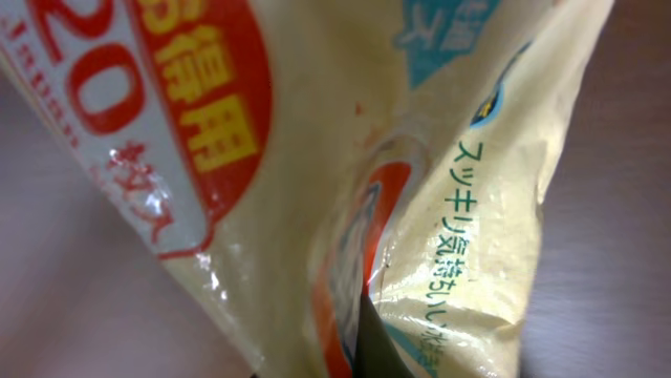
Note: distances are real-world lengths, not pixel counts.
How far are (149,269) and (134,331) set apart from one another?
46 millimetres

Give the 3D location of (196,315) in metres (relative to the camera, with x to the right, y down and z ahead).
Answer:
(-0.066, 0.062, 0.163)

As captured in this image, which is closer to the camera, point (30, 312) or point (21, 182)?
point (21, 182)

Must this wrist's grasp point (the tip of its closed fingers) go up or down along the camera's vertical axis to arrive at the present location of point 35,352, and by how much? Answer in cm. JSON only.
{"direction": "down", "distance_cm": 6.8}

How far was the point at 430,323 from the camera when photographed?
0.14 meters

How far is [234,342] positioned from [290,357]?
0.388 feet

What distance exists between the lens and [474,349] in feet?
0.47

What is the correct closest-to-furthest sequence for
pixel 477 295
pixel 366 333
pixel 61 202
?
pixel 366 333 < pixel 477 295 < pixel 61 202

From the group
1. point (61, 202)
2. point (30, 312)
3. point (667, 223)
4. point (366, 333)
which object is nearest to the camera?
point (366, 333)

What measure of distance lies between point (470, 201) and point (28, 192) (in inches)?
7.88

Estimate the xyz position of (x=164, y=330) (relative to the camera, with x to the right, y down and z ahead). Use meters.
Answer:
(-0.086, 0.073, 0.173)

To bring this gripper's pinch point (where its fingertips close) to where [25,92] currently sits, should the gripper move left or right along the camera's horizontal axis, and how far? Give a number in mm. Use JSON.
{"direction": "left", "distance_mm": 127}

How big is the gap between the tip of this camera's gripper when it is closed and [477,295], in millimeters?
74

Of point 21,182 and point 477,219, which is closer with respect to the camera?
point 477,219

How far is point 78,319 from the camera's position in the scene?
0.619 feet

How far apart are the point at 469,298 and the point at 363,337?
8.6 centimetres

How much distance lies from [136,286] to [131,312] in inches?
0.78

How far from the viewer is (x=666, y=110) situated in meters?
0.10

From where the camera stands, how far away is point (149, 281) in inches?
6.40

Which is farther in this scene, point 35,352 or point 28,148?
point 35,352

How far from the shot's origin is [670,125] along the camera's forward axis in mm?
99

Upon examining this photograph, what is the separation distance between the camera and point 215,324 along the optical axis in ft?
0.53

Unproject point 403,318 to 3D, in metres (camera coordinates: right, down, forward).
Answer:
(0.029, 0.053, 0.138)

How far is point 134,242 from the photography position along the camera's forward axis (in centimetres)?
15.6

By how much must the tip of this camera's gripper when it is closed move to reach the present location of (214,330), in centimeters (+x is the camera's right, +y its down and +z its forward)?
(-5.7, 3.4, 6.9)

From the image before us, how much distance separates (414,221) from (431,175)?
0.02 meters

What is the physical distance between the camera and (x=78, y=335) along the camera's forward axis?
19.4cm
